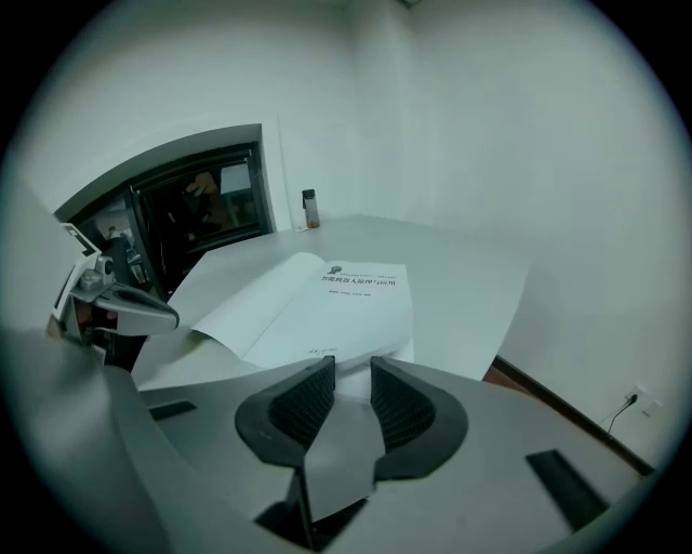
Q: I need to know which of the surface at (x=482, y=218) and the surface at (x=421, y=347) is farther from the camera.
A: The surface at (x=482, y=218) is the more distant one.
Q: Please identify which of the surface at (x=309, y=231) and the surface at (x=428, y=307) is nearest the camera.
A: The surface at (x=428, y=307) is in front.
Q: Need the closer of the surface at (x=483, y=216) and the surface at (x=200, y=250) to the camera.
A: The surface at (x=483, y=216) is closer.
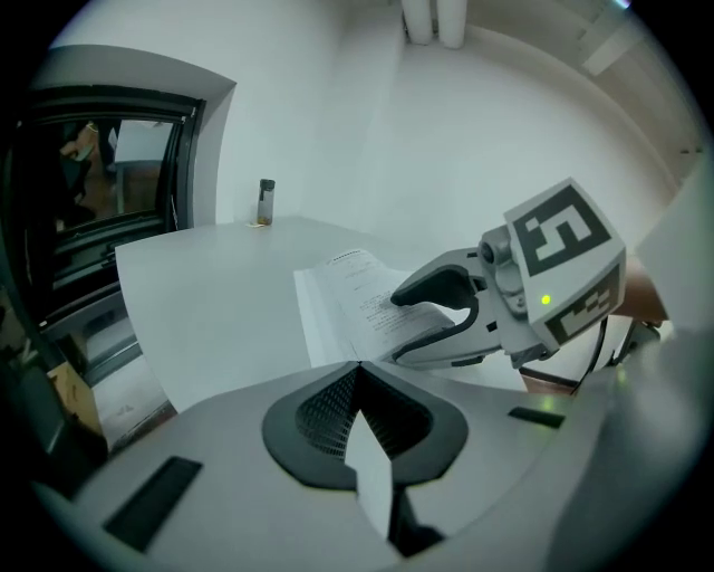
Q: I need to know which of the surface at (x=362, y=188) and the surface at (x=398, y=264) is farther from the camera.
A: The surface at (x=362, y=188) is the more distant one.
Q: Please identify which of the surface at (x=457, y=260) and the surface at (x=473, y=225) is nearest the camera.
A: The surface at (x=457, y=260) is in front.
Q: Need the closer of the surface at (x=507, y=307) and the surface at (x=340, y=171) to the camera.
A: The surface at (x=507, y=307) is closer.
